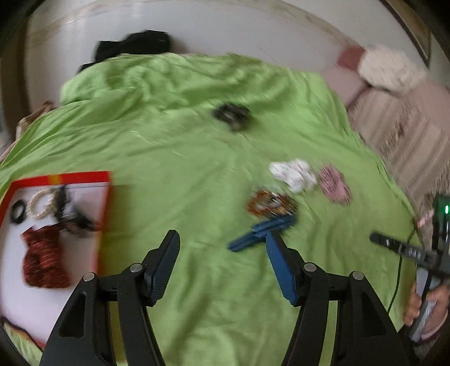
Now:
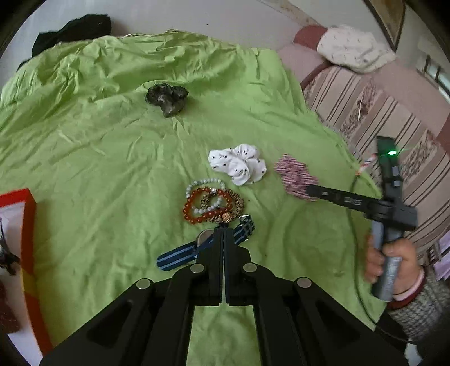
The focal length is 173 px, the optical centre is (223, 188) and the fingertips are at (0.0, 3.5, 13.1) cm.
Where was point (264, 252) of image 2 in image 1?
[311, 246]
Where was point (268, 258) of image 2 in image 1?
[314, 251]
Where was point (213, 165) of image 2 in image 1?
[273, 173]
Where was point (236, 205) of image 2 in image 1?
[291, 207]
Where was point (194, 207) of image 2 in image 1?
[259, 204]
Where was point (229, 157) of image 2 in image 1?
[286, 168]
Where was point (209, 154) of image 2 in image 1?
[270, 165]
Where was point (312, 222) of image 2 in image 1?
[350, 227]
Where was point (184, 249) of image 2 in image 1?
[249, 237]
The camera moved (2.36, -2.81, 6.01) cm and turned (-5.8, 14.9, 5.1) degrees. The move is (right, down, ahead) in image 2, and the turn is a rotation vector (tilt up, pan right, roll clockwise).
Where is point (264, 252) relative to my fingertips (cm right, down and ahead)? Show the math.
In image 1: (311, 246)
Lens distortion: large, but it has little effect on this depth
Without the rotation = (311, 246) rotated by (5.8, -14.9, -5.1) degrees = (262, 218)
Disparity in y = 218 − 252 = -34 px
Pixels from centre = 218 − 188 = 30 px
Depth = (focal length × move down − pixels from centre × move ahead) / disparity = (173 × (-2.81) − 30 × 6.01) / (-34) = (-486.13 − 180.3) / (-34) = -666.43 / (-34) = 19.6 cm
Right of the camera ≈ 5.0 cm
Down from the camera ≈ 7.8 cm
From the fingertips = (right, down, depth) − fingertips = (5.0, 7.8, 19.6) − (0.0, 3.5, 13.1) = (5.0, 4.3, 6.5) cm
Is that point where the fingertips would close? no
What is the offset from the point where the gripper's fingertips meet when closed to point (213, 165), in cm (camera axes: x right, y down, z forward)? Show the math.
In image 1: (273, 173)
Lens distortion: too large to triangulate
Depth ≈ 24.7 cm
Right of the camera = (x − centre x) × depth / focal length = (213 − 223) × 24.7 / 173 = -1.4 cm
Down from the camera = (y − centre y) × depth / focal length = (165 − 188) × 24.7 / 173 = -3.3 cm
From the fingertips = (right, down, depth) − fingertips = (-1.4, -3.3, 24.7) − (0.0, 3.5, 13.1) = (-1.4, -6.8, 11.6) cm
Is that point where the fingertips would close? no
